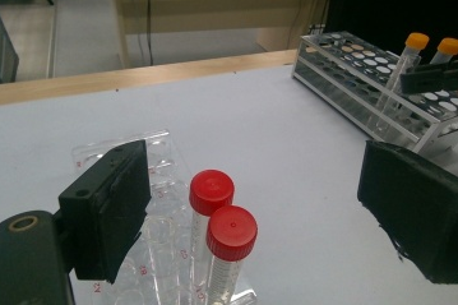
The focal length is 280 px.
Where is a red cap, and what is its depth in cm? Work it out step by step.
Pixel: (232, 229)
Opposite edges: (232, 206), (232, 260)
Span in the image = 260 − 206 = 54 px
Real span ≈ 2.2 cm
Distance = focal length × real span ÷ span in the image = 280 × 2.2 ÷ 54 = 11.4 cm
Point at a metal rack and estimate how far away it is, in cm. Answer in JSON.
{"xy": [343, 66], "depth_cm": 38.7}
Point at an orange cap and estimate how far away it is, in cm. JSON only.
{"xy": [449, 46], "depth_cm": 30.9}
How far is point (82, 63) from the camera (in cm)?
191.2
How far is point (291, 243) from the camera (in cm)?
25.2
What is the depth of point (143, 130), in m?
0.35
